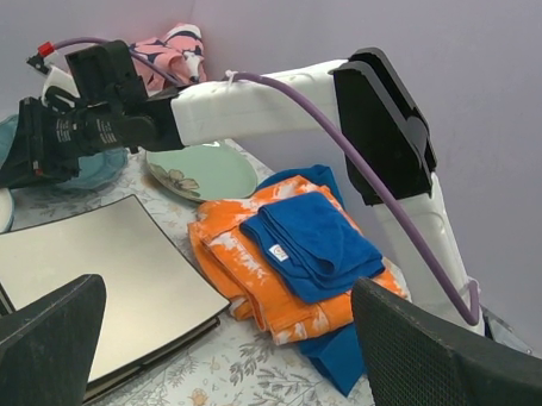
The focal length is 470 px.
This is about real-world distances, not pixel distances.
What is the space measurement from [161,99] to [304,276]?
0.284 m

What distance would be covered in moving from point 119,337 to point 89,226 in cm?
16.2

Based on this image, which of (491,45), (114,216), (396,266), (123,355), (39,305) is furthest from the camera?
(396,266)

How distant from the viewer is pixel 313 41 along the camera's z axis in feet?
2.754

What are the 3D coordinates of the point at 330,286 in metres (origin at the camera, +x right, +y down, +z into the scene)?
(0.077, 0.109, 0.613)

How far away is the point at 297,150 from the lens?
0.917 meters

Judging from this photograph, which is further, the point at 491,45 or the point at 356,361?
the point at 491,45

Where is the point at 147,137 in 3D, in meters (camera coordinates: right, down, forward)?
(-0.132, -0.069, 0.492)

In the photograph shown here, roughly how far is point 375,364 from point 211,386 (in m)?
0.429

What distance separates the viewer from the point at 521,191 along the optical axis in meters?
0.720

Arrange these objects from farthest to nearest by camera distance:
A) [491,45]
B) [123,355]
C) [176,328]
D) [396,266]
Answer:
[396,266], [491,45], [176,328], [123,355]

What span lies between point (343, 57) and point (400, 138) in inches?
18.00

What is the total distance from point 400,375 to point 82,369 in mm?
84

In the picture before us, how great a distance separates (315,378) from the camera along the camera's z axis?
1.888 feet

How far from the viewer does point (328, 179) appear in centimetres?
82.7

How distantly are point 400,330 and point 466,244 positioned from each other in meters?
0.741

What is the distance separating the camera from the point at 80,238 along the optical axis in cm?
54.8

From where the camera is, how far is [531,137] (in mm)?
693

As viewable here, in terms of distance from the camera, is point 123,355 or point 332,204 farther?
point 332,204

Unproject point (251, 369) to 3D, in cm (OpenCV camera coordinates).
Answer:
(-2.3, 20.0, 54.9)

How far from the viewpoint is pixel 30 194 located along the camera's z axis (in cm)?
62.9

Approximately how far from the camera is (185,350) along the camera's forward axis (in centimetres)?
53.3

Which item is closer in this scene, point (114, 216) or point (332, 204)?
point (114, 216)
